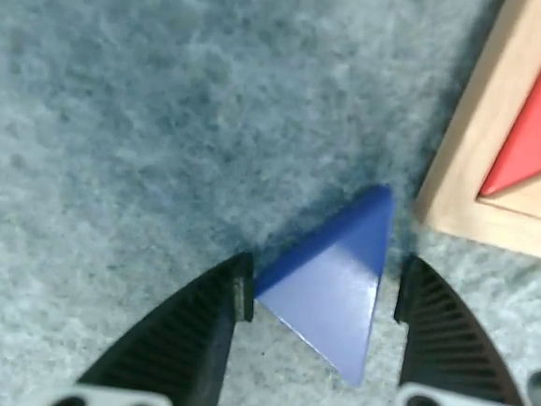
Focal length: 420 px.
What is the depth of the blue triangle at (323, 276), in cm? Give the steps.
True span ≈ 2.9 cm
Edge pixels: (269, 265), (377, 287)
Span in the image = √((377 - 269)² + (287 - 265)²) = 110 px
Distance from the camera = focal length × true span / span in the image = 420 × 2.9 / 110 = 11.1 cm
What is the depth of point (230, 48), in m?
0.095
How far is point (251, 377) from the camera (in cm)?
13.8
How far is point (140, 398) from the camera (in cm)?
7.3
